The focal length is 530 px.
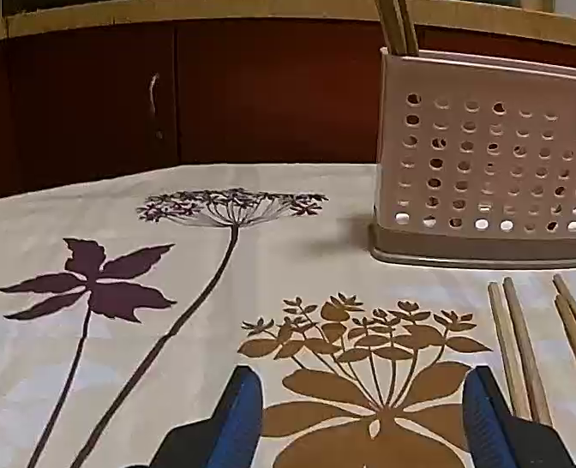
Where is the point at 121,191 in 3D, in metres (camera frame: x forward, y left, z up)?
(0.523, 0.172, 0.044)

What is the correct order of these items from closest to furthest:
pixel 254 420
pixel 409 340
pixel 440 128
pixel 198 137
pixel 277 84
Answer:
pixel 254 420 < pixel 409 340 < pixel 440 128 < pixel 277 84 < pixel 198 137

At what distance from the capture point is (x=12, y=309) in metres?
0.320

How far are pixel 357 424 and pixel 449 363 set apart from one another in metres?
0.071

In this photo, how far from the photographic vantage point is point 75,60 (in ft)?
2.662

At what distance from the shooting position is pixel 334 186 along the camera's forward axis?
523 millimetres

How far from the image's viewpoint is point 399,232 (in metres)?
0.370

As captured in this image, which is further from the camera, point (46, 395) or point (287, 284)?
point (287, 284)

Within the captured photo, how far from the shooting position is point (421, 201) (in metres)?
0.355

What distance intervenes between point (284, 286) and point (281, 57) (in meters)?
0.477

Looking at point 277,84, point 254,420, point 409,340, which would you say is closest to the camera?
point 254,420

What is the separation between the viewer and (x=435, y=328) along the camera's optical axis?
29.8cm

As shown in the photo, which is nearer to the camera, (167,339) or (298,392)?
(298,392)

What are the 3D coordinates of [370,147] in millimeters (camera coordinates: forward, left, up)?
(751, -118, 125)

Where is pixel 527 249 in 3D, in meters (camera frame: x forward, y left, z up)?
(0.361, -0.175, -0.011)

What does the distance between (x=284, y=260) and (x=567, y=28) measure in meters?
0.512

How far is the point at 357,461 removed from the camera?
21.1 centimetres

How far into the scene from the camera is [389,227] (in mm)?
370

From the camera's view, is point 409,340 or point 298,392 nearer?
point 298,392

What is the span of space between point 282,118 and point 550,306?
1.746 feet

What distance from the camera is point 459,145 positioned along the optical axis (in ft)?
1.093

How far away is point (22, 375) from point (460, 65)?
319 mm

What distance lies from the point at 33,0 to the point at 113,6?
34.8 cm
